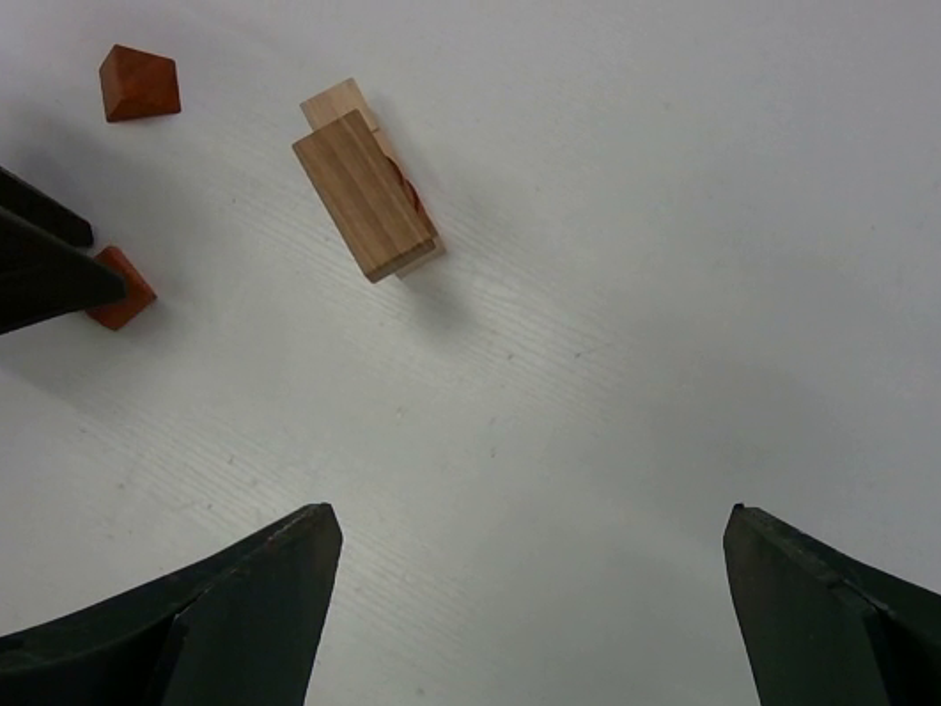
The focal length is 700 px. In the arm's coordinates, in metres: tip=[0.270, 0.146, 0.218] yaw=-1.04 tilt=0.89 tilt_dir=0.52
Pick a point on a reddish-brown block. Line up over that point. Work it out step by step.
Reddish-brown block: at (137, 80)
Where the gripper would land: (528, 475)
Offset right in the image ≈ -0.199 m
Offset up in the image ≈ 0.203 m
Image right, in the arm's axes = (cos(yaw), sin(yaw)) = (cos(-1.04), sin(-1.04)) = (0.506, -0.862)
Image up, in the arm's axes = (-sin(yaw), cos(yaw)) = (0.862, 0.506)
Move = offset right × image right + offset up × image up = -0.199 × (0.506, -0.862) + 0.203 × (0.862, 0.506) = (0.074, 0.274) m
Target = tip + move = (0.270, 0.146) + (0.074, 0.274) = (0.344, 0.420) m
Distance to move = √(0.074² + 0.274²) = 0.284 m
Lined up before moving (within 0.02 m)? 0.284 ≥ 0.02, so no
